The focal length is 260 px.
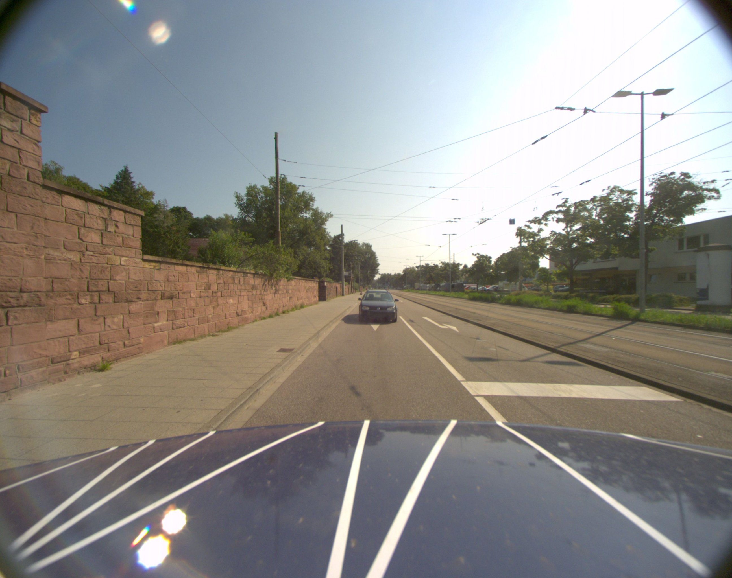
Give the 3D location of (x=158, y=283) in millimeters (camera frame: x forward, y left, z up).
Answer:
(5554, 4515, 173)

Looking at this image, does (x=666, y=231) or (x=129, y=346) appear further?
(x=666, y=231)

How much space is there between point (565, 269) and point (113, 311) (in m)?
44.2

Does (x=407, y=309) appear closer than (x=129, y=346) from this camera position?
No

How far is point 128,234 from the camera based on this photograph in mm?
4810

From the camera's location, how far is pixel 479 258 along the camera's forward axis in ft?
190

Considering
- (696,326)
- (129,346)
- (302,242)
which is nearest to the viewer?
(129,346)

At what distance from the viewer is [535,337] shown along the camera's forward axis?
8.52 metres

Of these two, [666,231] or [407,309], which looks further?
[666,231]

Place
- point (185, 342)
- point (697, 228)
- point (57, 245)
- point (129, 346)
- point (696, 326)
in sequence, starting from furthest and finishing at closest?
1. point (697, 228)
2. point (696, 326)
3. point (185, 342)
4. point (129, 346)
5. point (57, 245)

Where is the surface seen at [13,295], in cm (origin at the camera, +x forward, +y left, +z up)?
(326, 449, -5)

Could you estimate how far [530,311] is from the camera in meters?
17.3

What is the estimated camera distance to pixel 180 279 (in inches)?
244

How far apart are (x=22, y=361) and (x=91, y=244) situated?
74.2 inches

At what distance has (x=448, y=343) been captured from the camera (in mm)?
7776

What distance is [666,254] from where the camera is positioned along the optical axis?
25.2 metres

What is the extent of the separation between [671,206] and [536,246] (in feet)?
35.1

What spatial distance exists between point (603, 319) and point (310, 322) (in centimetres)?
1399

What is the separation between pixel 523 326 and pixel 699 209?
23.3m

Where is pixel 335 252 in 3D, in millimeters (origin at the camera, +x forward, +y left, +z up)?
(50725, 6380, 7800)

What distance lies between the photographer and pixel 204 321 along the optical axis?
704 cm

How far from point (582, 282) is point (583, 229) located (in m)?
14.6

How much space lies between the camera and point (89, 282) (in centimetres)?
415
